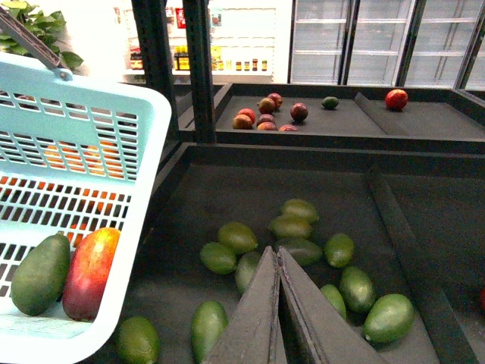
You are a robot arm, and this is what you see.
Query: The avocado seen at column 39, row 277: offset from the fingertips, in the hand frame?
Result: Measured from the fingertips in the gripper frame, the avocado seen at column 39, row 277 lies 0.261 meters left, 0.214 meters down and 0.187 meters forward.
Query: How far to the side of the end effector does the basket seen at column 83, row 138 lie?
Result: The sideways correction needed to align the end effector with the basket seen at column 83, row 138 is 0.230 meters left.
Query: remaining end effector advance to the basket seen at column 83, row 138?
Result: For the fingertips to be even with the basket seen at column 83, row 138, the arm must advance 0.316 meters.
